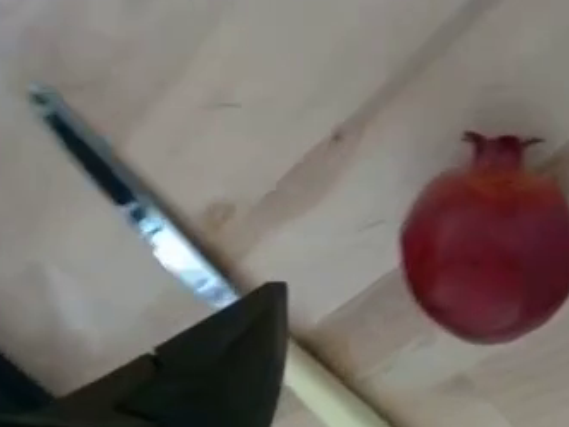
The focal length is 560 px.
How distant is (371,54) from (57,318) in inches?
8.47

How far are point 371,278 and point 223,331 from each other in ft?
0.410

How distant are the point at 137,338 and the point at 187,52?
146 mm

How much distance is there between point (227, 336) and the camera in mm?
82

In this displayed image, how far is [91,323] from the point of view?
0.946ft

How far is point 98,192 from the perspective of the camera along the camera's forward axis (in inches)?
9.54

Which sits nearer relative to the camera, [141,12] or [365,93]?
[365,93]

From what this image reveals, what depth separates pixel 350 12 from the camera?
16.1cm

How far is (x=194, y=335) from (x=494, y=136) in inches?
4.41

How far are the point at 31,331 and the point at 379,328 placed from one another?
7.61 inches

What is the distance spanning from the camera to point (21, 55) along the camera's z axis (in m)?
0.226

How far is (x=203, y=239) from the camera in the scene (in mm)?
230

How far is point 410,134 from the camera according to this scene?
0.170m

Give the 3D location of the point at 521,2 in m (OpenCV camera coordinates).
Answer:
(0.063, -0.056, 0.138)

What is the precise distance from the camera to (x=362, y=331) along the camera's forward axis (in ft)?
0.711

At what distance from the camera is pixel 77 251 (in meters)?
0.267

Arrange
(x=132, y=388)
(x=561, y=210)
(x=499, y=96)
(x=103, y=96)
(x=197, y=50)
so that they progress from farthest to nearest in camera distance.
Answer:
1. (x=103, y=96)
2. (x=197, y=50)
3. (x=499, y=96)
4. (x=561, y=210)
5. (x=132, y=388)

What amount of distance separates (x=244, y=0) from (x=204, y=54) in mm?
24

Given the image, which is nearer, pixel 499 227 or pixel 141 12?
pixel 499 227

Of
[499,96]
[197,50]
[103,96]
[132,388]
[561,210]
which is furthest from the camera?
[103,96]

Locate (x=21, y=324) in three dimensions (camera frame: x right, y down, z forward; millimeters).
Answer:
(-132, 57, 314)

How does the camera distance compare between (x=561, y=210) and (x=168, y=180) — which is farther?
(x=168, y=180)

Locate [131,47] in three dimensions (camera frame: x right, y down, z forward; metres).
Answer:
(-0.051, -0.057, 0.202)
